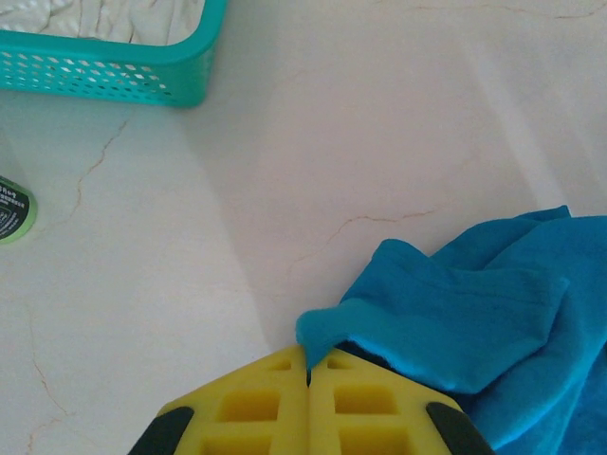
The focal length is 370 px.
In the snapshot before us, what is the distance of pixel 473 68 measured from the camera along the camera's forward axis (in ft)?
1.120

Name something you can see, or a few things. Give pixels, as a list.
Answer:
- blue shirt (475, 302)

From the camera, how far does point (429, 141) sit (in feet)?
1.050

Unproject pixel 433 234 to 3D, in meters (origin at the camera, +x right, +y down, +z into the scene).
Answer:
(0.104, 0.006, 0.298)

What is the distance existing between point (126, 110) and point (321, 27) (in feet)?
0.633

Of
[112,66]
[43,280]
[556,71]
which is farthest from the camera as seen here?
[556,71]

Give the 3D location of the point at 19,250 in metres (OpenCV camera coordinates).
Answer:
(-0.221, 0.018, 0.287)

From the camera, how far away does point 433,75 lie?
339 mm

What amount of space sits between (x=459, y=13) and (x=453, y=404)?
15.71 inches

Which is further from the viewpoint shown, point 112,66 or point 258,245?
point 258,245

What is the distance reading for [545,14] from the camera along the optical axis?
0.360 m

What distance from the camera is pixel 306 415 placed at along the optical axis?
6.1 centimetres

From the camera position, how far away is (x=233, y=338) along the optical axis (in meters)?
0.273

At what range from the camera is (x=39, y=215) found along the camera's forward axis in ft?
0.967

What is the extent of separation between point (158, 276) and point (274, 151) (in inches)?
5.38

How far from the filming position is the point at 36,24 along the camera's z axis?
1.018 feet

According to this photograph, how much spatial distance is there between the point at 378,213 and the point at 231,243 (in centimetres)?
12.0
